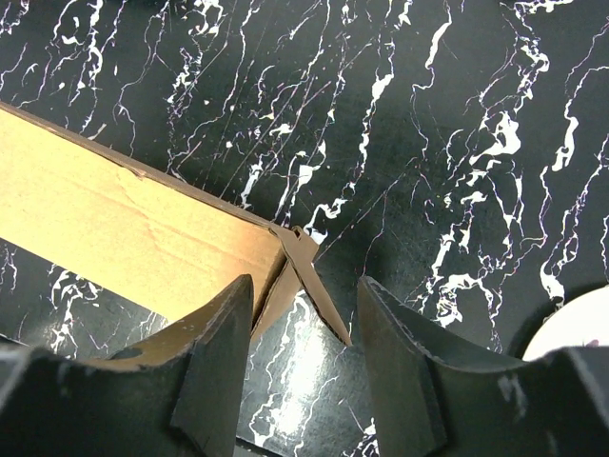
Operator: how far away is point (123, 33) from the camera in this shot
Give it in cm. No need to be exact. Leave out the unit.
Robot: 37
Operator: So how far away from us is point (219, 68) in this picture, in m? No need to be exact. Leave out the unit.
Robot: 0.36
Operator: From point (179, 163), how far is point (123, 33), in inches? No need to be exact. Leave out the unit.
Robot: 6
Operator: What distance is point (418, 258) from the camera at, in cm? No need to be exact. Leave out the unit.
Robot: 34
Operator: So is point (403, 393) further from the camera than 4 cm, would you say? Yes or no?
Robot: Yes
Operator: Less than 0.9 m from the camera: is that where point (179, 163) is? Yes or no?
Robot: Yes
